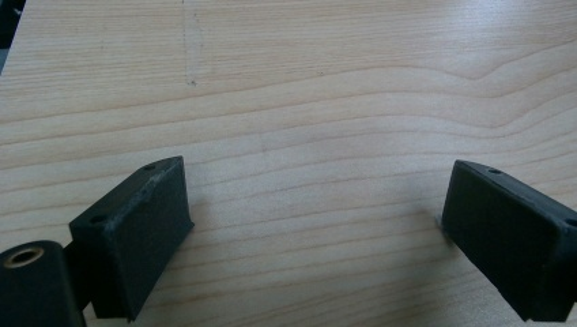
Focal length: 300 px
Question: Can you tell if pixel [387, 32] is closer to the camera than pixel [491, 308]?
Answer: nope

Question: Compute the norm of the vector from pixel [427, 179] to pixel [378, 79]. Roughly is fine.
Answer: approx. 50 mm

Question: From the camera, how far is pixel [378, 79]? Roughly is fine.
Answer: approx. 132 mm

Question: Which one's nearer, pixel [308, 230] or pixel [453, 29]?
Answer: pixel [308, 230]

Question: What's the range from the camera to pixel [427, 179]? Roughly is fine.
Answer: approx. 111 mm

Question: Work out how far pixel [466, 78] is from the camera's viewpoint. Roughly is fine.
Answer: approx. 132 mm

Question: Next, the distance between pixel [491, 308] and pixel [453, 29]. Roughly is fine.
Answer: approx. 126 mm

